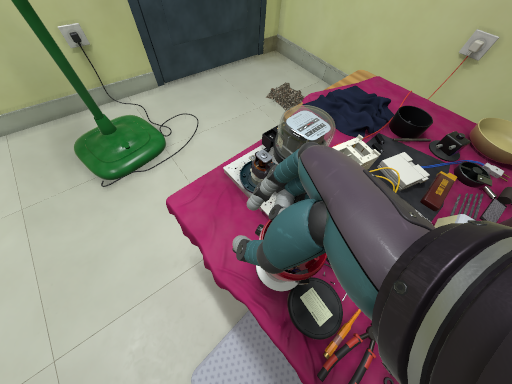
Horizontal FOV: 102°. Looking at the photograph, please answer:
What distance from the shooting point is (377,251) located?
0.069m

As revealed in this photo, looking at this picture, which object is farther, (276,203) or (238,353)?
(238,353)

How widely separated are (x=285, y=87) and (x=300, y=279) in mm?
1399

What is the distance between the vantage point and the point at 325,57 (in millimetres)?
1383

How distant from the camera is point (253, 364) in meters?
0.602

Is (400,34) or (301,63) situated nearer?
(400,34)

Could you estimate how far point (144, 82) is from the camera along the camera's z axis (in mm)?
1254

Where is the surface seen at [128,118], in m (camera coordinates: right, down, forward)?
(-0.668, -0.385, 1.084)

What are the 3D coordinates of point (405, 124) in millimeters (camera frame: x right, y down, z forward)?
(418, -189, 579)

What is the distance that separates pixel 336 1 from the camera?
45.99 inches

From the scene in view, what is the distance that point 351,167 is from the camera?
0.104m

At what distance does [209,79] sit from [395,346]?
1.609 meters

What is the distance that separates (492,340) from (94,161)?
3.867 feet

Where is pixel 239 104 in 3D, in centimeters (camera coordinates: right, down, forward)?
(-10.1, -53.8, 127.3)

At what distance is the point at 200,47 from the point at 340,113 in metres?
1.130

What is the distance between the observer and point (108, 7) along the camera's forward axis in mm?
953

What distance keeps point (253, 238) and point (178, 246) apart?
462mm

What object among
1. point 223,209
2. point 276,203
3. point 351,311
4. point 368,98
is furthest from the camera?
point 368,98

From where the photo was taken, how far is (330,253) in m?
0.085

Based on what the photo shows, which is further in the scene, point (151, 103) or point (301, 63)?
point (301, 63)

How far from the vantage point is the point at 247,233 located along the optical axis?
442mm

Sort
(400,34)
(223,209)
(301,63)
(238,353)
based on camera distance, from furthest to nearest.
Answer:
(301,63) → (400,34) → (238,353) → (223,209)

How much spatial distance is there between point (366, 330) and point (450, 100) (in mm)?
1185
